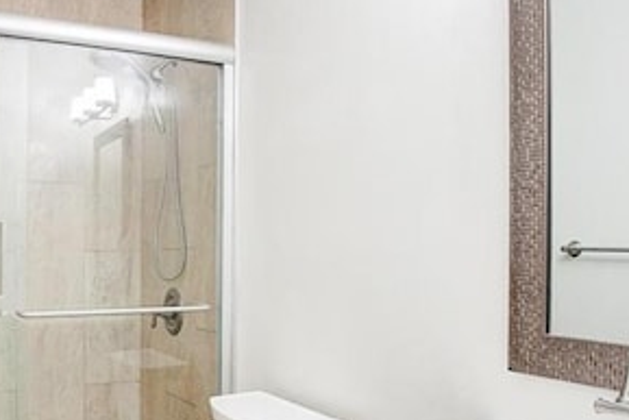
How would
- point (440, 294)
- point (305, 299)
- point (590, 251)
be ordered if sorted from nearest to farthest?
point (590, 251) < point (440, 294) < point (305, 299)

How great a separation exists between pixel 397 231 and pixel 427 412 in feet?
1.38

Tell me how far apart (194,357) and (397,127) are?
114cm

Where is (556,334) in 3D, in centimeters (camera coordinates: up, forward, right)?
(-23, 133, 43)

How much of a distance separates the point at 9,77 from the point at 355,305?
1297 mm

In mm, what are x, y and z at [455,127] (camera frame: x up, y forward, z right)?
(165, 1560, 285)

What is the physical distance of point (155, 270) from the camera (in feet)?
7.78

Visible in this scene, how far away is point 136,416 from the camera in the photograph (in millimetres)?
2369

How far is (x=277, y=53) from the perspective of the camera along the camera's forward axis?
221 cm

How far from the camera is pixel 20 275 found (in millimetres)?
2113

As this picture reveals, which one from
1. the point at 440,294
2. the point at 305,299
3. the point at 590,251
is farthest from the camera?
the point at 305,299

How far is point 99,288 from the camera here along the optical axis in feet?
7.43

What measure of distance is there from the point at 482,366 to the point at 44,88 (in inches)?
62.2

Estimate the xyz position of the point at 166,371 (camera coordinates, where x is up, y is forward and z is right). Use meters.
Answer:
(-0.58, 2.37, -0.53)

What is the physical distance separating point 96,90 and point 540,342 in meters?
1.61

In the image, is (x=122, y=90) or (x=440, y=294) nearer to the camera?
(x=440, y=294)

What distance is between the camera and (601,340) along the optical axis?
1.27 meters

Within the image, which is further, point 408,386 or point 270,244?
point 270,244

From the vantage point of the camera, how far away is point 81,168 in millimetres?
2274

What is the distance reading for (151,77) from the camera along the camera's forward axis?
238 cm

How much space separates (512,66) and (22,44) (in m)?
1.46

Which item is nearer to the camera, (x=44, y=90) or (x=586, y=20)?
(x=586, y=20)

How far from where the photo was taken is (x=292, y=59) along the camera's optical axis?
213 cm
